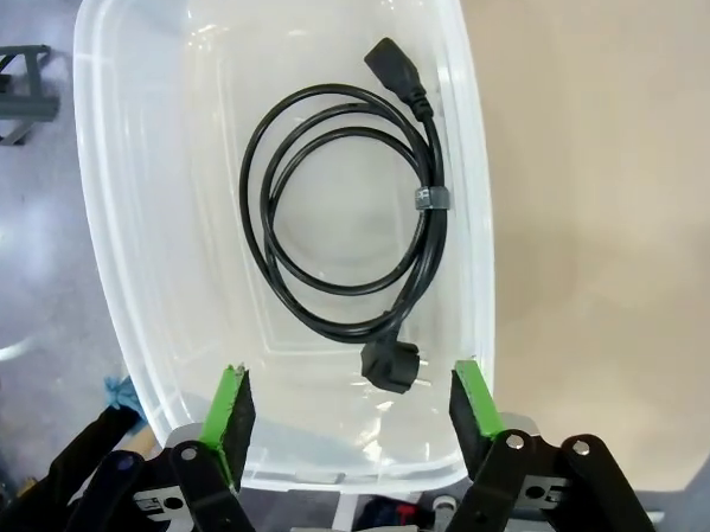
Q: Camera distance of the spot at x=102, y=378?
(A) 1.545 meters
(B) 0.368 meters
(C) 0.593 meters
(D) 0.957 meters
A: (A) 1.545 meters
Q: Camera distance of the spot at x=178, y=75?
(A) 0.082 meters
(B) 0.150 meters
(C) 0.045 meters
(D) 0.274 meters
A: (D) 0.274 meters
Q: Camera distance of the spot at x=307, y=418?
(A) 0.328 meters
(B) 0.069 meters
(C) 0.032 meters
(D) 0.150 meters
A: (A) 0.328 meters
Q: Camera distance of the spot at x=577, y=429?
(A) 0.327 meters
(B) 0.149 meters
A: (A) 0.327 meters
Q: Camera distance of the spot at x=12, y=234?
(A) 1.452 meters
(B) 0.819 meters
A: (A) 1.452 meters
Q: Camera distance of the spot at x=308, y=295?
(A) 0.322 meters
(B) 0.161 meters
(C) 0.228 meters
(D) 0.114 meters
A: (A) 0.322 meters
